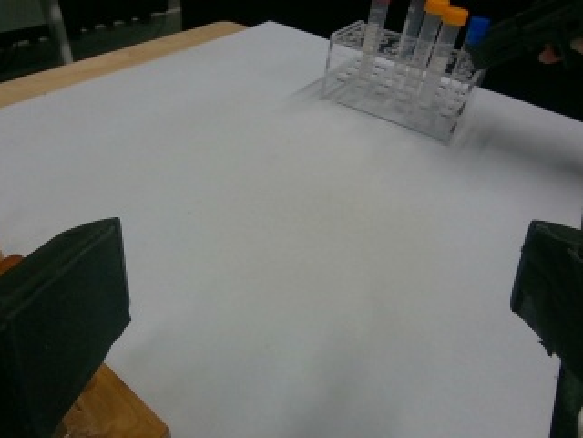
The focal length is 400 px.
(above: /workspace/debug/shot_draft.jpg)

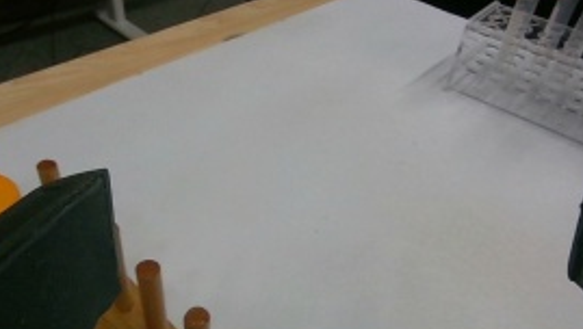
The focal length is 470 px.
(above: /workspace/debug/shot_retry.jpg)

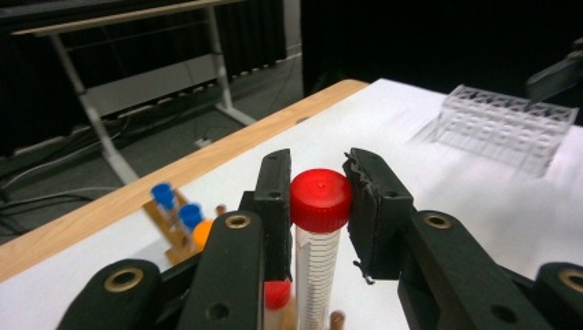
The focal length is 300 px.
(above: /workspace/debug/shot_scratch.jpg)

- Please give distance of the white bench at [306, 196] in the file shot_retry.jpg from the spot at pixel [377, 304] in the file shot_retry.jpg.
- 9.7 centimeters
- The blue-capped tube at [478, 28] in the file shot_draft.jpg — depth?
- 35.7 centimeters
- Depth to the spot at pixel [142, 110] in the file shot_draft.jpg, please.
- 40.5 centimeters
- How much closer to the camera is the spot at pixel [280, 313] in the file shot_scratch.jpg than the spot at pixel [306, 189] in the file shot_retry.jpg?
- 15.8 centimeters
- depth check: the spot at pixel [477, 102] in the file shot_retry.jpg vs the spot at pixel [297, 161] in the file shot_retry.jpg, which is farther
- The spot at pixel [477, 102] in the file shot_retry.jpg
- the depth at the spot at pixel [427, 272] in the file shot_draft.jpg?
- 28.0 centimeters
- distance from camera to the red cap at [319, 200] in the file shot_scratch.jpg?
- 8.6 centimeters
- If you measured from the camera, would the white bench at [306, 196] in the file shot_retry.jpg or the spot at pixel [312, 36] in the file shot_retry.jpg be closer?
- The white bench at [306, 196] in the file shot_retry.jpg
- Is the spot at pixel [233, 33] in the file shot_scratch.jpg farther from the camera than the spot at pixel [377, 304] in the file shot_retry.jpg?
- Yes
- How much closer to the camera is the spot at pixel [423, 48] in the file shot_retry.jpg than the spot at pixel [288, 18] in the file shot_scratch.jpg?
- 209.1 centimeters
